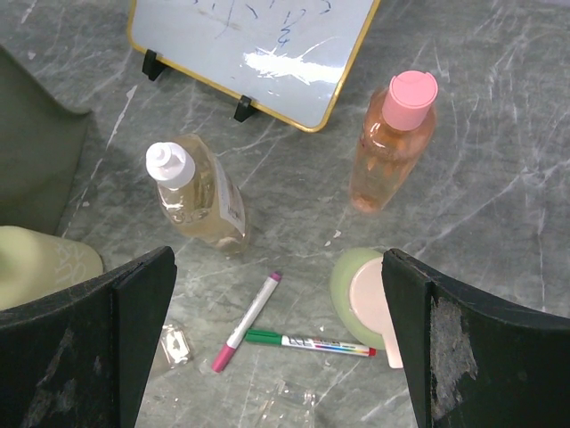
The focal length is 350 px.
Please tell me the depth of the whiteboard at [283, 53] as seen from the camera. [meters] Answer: ~0.403 m
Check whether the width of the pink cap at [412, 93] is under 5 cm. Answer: yes
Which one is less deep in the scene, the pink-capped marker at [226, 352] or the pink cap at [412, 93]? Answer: the pink cap
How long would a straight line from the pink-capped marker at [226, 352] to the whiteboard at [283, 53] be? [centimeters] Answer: ~34.1 cm
